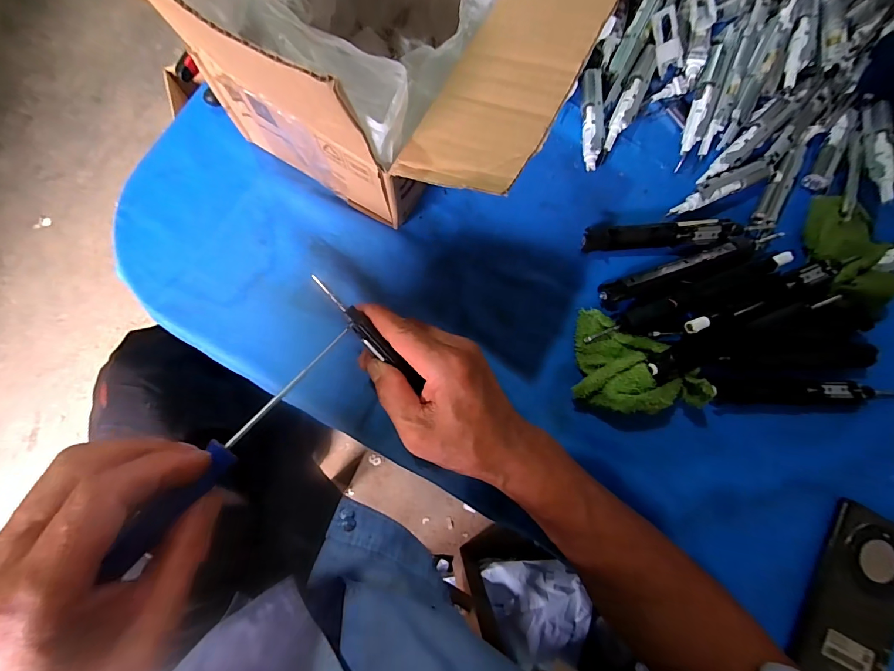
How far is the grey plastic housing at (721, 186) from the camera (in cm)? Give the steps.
Edges: (668, 211), (773, 165)
True size ≈ 10.2 cm
Size in pixels = sqrt((773 - 668)^2 + (211 - 165)^2) = 115 px
Focal length ≈ 390 px
Depth = focal length * true size / size in pixels = 390 * 10.2 / 115 = 34.6 cm
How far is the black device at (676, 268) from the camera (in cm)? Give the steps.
Edges: (600, 300), (755, 245)
True size ≈ 14.1 cm
Size in pixels = sqrt((755 - 600)^2 + (300 - 245)^2) = 164 px
Depth = focal length * true size / size in pixels = 390 * 14.1 / 164 = 33.5 cm
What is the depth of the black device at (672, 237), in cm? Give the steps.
Edges: (582, 239), (743, 231)
True size ≈ 14.0 cm
Size in pixels = sqrt((743 - 582)^2 + (239 - 231)^2) = 161 px
Depth = focal length * true size / size in pixels = 390 * 14.0 / 161 = 33.9 cm
